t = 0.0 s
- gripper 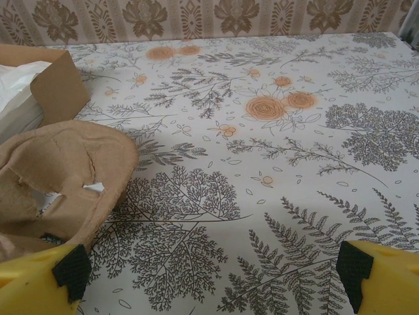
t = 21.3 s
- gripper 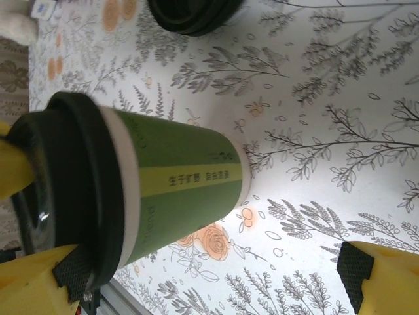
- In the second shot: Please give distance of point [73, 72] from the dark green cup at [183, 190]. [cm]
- 35.2 cm or so.
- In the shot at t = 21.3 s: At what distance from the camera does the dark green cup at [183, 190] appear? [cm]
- It's about 11.8 cm away.
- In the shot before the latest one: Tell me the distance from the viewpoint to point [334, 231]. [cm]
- It's about 17.6 cm away.
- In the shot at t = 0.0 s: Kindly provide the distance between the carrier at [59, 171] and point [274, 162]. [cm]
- About 17.6 cm.
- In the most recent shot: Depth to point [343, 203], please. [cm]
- It's roughly 13.9 cm from the lens.
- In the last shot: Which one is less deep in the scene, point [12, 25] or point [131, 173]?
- Point [131, 173].
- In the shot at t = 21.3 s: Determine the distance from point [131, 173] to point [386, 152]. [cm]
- roughly 12.0 cm
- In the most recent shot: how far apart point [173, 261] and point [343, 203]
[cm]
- It's about 16.6 cm.
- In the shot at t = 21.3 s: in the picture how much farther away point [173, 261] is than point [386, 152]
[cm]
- Depth difference is 11.6 cm.
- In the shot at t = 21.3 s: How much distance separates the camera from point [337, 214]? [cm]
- That's 14.1 cm.
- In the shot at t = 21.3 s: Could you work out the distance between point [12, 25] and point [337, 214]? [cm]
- I'd say 60.6 cm.
